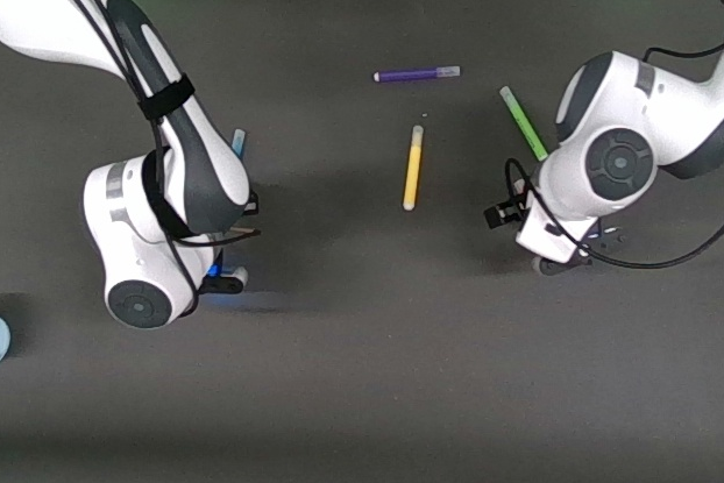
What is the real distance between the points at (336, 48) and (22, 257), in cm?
56.6
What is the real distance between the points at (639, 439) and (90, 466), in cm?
71.7
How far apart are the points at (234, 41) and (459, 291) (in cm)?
53.5
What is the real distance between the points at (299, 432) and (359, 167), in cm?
38.6
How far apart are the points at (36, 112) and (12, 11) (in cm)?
54.6
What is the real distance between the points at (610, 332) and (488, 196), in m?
0.252
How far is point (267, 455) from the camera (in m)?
0.995
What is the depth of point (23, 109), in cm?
118.9
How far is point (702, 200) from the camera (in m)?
1.087
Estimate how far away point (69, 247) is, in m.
1.104
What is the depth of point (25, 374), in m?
1.036
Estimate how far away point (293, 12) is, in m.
1.228
